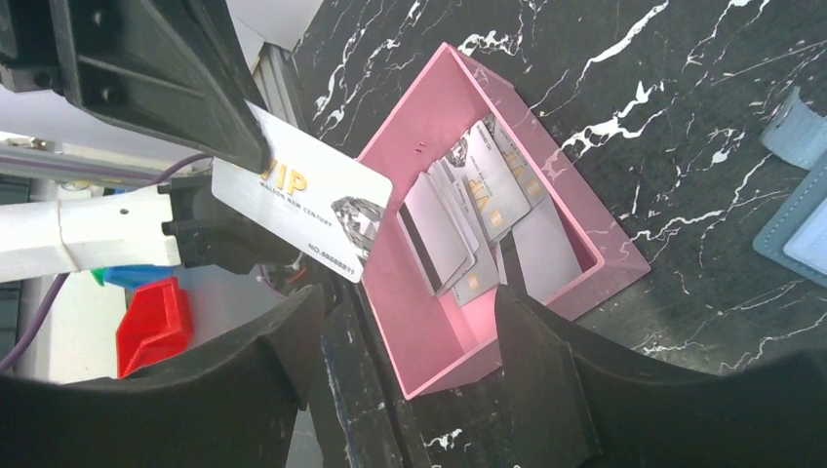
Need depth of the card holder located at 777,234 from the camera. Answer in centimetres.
19.0
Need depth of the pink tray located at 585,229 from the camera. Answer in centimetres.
19.2
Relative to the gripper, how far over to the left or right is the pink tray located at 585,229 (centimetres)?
8.6 to the right
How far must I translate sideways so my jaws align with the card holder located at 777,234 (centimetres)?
17.4 to the right
